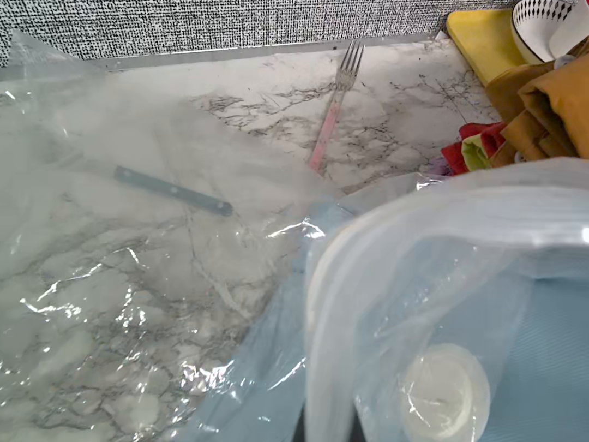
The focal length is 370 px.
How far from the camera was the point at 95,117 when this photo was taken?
1.256 feet

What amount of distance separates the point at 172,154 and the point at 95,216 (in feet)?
0.290

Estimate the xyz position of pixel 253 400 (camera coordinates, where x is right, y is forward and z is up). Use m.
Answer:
(-0.030, 0.299, -0.130)

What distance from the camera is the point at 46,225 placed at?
13.04 inches

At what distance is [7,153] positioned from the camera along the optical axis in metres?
0.353

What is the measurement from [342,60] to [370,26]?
96 mm

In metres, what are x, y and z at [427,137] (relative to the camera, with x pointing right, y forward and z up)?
(0.168, 0.441, 0.099)

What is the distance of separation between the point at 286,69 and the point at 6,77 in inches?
11.67

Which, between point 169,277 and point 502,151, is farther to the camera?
point 169,277

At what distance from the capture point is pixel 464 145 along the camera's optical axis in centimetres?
30.0

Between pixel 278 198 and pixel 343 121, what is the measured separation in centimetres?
13.1

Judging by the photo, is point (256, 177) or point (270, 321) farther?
point (256, 177)

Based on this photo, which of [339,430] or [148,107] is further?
[148,107]

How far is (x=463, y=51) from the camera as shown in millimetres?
510

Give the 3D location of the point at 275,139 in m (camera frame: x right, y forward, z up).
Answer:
(-0.019, 0.405, 0.086)

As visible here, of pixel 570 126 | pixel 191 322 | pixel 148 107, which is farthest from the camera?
pixel 148 107

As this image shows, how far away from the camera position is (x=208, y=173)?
1.224 feet

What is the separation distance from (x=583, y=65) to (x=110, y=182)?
40.1cm

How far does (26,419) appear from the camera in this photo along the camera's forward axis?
0.276m

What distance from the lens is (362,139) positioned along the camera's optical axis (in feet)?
1.389

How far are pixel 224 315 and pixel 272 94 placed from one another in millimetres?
247

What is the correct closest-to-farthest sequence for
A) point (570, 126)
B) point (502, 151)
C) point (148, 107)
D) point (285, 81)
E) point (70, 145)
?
point (570, 126) → point (502, 151) → point (70, 145) → point (148, 107) → point (285, 81)

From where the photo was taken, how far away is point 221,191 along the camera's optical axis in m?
0.368
